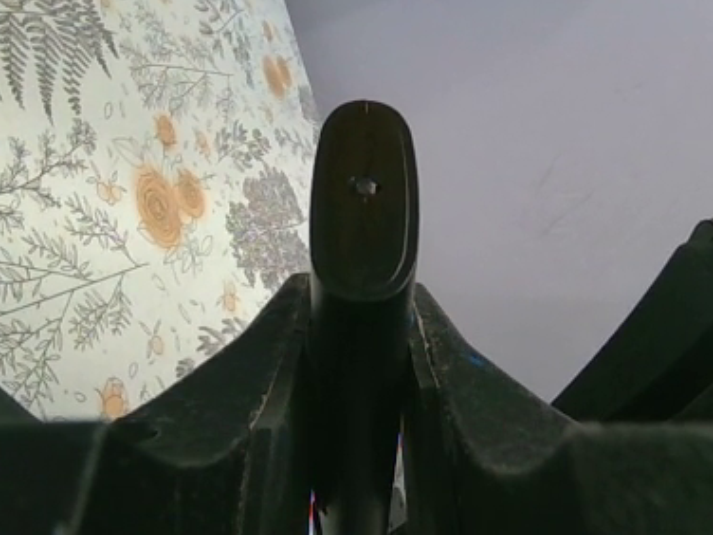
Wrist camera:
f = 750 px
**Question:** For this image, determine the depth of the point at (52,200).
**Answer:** Its depth is about 31.1 cm.

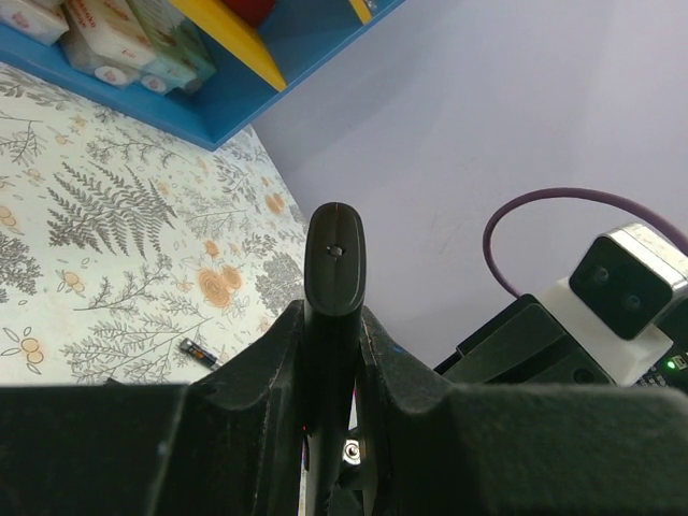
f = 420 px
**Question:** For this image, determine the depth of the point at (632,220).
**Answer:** Its depth is about 67.2 cm.

